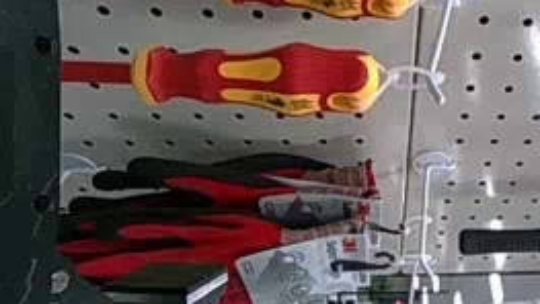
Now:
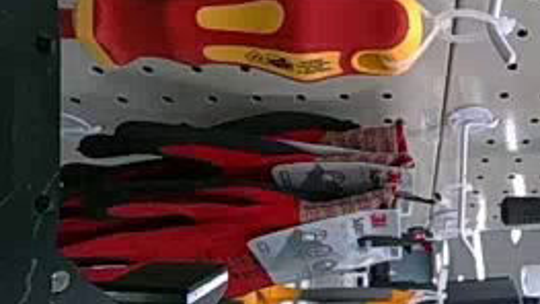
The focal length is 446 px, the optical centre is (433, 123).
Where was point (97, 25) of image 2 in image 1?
[149, 74]
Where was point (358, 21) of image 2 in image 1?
[332, 73]
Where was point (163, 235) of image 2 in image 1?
[161, 255]
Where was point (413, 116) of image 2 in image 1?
[382, 159]
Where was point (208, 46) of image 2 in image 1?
[225, 89]
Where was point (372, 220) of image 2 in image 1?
[344, 245]
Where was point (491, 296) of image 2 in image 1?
out of view
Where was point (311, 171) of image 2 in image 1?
[292, 202]
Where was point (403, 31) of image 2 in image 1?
[364, 80]
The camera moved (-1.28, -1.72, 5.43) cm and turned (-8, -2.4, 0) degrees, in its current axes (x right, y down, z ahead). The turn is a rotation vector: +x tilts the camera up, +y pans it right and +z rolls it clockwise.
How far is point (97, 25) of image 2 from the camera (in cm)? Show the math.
Match in image 1: (149, 74)
Lens distortion: small
Without the rotation = (149, 74) rotated by (8, 2.4, 0) degrees = (168, 12)
Shift in x = 168 - 97 = 71 px
Pixels from centre = 168 - 433 = -265 px
Depth = (focal length · move right - pixels from centre · move ahead) / shift = (446 · (-1.28) - (-265) · 5.43) / 71 = (-570.88 - (-1438.95)) / 71 = 868.07 / 71 = 12.2 cm
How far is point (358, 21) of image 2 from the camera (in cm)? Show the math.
Match in image 1: (332, 73)
Lens distortion: small
Without the rotation = (332, 73) rotated by (8, 2.4, 0) degrees = (349, 9)
Shift in y = 9 - 21 = -12 px
Pixels from centre = 9 - 123 = -114 px
Depth = (focal length · move down - pixels from centre · move ahead) / shift = (446 · (-1.72) - (-114) · 5.43) / (-12) = (-767.12 - (-619.02)) / (-12) = -148.1 / (-12) = 12.3 cm
